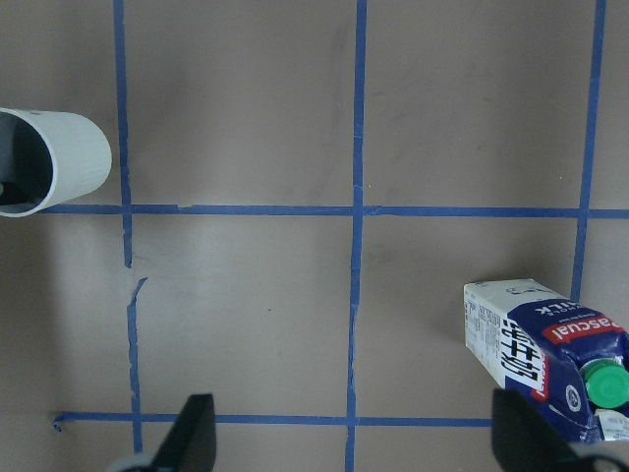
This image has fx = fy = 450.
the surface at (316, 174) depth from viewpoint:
47 centimeters
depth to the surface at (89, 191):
45 centimeters
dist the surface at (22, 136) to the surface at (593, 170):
57 centimeters
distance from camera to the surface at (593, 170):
47 centimeters
